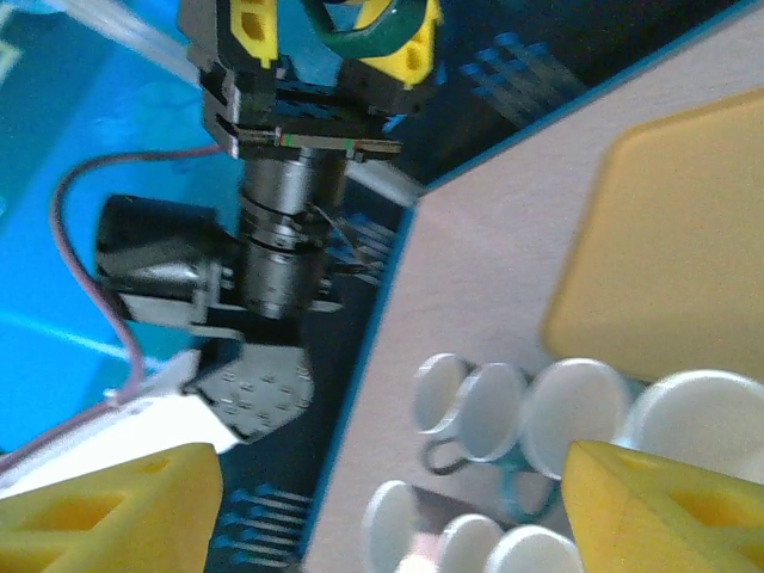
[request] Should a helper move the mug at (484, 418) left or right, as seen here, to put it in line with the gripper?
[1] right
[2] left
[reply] 2
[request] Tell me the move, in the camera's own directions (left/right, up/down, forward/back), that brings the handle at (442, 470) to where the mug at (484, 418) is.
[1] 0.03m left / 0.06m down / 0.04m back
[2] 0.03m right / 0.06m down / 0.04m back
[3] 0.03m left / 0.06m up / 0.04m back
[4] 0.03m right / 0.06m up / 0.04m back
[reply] 4
